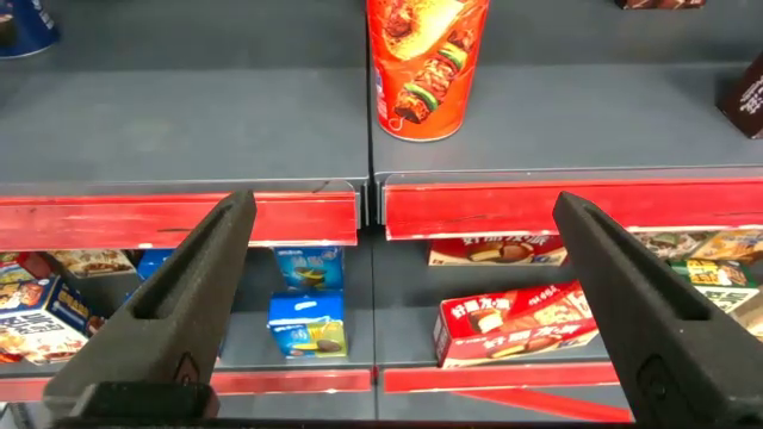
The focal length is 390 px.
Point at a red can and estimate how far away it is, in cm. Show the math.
Location: (423, 60)
Edges: (374, 70), (473, 70)
Size in pixels = 473 - 374 = 99 px
Actual size ≈ 6.6 cm
Depth = focal length · actual size / size in pixels = 390 · 6.6 / 99 = 26.0 cm
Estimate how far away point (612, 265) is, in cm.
9.4
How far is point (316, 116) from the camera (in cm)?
32.1
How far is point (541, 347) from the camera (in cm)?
56.8
